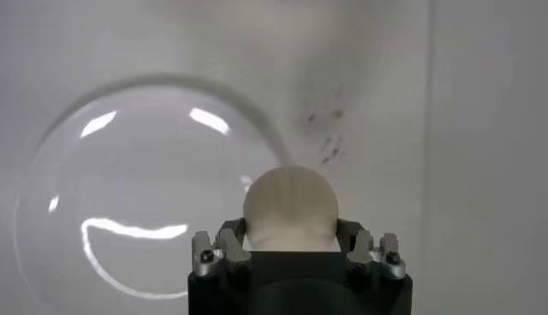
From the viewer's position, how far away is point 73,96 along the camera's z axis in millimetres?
336

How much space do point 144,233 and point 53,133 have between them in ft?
0.500

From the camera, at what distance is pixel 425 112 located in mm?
426

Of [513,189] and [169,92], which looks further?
[513,189]

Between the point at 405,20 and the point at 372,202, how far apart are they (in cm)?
27.7

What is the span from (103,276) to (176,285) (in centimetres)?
8.7

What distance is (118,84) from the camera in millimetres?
345

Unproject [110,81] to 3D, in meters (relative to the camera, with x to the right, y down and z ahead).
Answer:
(-0.206, -0.095, 0.343)

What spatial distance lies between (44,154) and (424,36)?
1.738 ft

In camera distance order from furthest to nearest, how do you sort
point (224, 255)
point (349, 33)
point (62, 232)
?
point (349, 33) → point (62, 232) → point (224, 255)

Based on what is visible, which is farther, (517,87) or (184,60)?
(517,87)

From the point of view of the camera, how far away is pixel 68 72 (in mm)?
335

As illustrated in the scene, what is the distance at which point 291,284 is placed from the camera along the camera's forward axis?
0.133m

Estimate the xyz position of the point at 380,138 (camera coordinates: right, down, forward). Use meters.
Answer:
(0.153, -0.030, 0.413)

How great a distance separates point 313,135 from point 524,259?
40.3 centimetres

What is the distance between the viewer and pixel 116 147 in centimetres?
33.8

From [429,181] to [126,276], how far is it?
0.443 meters

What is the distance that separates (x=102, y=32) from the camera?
0.341m

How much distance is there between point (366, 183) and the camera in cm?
41.1

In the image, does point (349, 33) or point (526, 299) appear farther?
point (526, 299)

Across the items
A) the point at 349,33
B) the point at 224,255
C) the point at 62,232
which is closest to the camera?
the point at 224,255

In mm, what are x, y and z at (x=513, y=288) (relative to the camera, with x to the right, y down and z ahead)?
(381, 209, 449)

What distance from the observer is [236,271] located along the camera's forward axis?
14.4 cm
